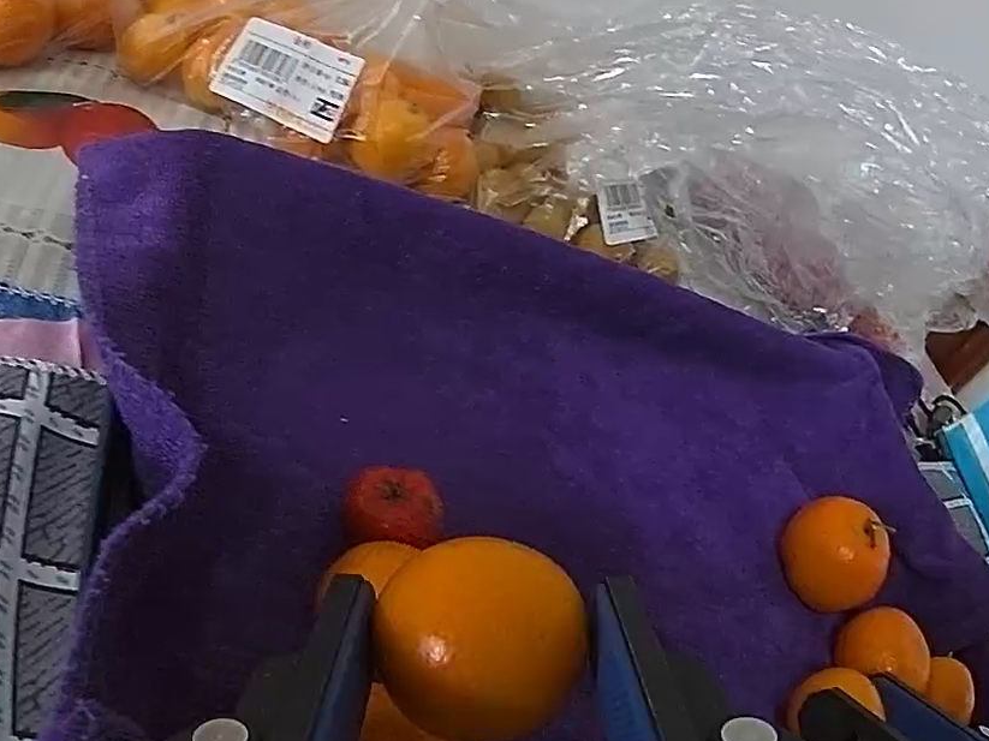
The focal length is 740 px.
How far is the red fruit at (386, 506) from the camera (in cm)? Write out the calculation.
Actual size ≈ 2.3 cm
Edges: (342, 504), (443, 509)
Apparent size = √((443 − 342)² + (509 − 504)²) = 101 px
Distance = focal length × actual size / apparent size = 740 × 2.3 / 101 = 16.9 cm
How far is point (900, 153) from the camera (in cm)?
27.5
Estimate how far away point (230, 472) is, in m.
0.17
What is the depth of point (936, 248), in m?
0.31
